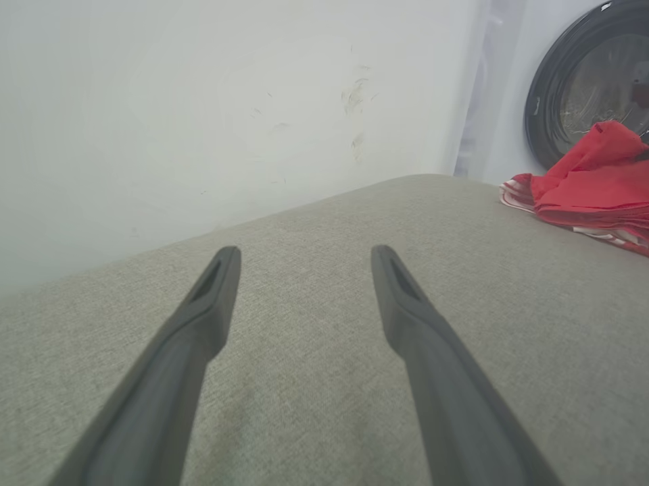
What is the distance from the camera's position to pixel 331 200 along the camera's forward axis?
1.462 ft

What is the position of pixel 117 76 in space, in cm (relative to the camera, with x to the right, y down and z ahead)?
(-25.3, -20.5, 38.7)

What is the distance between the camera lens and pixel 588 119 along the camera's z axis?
858mm

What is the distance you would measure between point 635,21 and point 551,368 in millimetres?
1010

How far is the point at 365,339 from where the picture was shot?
0.657 ft

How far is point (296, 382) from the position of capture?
17.1cm

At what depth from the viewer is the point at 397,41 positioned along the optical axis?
2.298 ft

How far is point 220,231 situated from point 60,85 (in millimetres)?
250

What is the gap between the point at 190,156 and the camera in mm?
487

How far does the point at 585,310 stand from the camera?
0.237 metres

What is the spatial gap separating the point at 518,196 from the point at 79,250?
23.13 inches

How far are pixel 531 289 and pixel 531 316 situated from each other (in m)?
0.039

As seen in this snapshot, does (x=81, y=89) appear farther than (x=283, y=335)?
Yes

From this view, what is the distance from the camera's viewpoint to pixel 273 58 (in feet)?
1.707

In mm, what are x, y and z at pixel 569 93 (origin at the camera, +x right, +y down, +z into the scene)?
(650, -397, 850)

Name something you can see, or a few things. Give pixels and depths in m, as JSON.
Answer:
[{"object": "grey cushion", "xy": [306, 324], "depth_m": 0.209}, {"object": "garment", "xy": [614, 178], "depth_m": 0.353}, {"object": "white wall", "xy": [157, 121], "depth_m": 0.437}]

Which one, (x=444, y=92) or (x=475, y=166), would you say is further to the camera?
(x=475, y=166)

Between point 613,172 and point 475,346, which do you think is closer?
point 475,346
